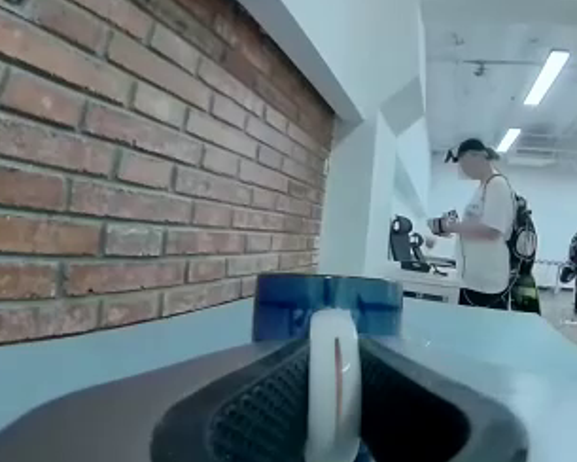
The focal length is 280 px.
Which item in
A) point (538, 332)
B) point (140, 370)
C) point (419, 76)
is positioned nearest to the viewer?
point (140, 370)

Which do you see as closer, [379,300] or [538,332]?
[379,300]

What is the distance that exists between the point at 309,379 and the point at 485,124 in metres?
5.14

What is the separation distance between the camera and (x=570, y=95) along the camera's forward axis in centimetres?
233.2

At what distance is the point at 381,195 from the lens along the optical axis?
116.8cm

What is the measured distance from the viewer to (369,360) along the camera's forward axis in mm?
92

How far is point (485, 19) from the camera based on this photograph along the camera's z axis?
100.9cm

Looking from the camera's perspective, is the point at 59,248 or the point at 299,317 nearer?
the point at 299,317

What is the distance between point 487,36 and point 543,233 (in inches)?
141.74

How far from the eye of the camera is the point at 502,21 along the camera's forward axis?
97.3cm

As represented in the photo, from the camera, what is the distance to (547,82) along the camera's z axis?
2.12 metres

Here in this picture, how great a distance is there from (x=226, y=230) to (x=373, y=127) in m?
0.74

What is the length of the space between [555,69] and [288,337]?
3570mm

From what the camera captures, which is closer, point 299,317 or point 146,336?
point 299,317

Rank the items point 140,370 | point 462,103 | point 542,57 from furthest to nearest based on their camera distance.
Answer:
point 462,103 > point 542,57 > point 140,370

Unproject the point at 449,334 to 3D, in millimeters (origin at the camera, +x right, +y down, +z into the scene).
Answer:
(351, 239, 568)

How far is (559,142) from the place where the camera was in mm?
3289

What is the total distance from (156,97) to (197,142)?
0.402 feet

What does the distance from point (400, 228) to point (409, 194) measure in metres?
0.62

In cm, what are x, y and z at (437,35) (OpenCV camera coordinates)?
(143.7, -192.2, 219.3)

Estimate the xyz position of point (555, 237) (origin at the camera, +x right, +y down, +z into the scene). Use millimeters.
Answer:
(4452, 223, 3651)

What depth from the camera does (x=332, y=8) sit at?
0.67 meters

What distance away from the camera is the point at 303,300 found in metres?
0.12
